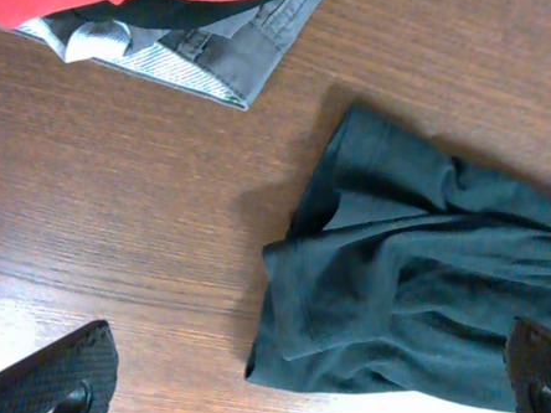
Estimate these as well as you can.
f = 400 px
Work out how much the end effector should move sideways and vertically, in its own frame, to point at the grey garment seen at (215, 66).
It's 5.1 cm left and 4.1 cm up.
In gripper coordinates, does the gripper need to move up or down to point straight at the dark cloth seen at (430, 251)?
It's down in the gripper's frame.
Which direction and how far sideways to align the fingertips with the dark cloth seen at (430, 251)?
About 7.4 cm right, I think.
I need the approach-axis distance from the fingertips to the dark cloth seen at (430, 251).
14.2 cm from the fingertips.
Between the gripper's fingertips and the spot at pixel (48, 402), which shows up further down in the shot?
In the shot, the spot at pixel (48, 402) appears further down.
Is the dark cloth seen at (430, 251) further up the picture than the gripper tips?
Yes.
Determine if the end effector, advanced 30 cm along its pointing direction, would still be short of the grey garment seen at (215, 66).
No.
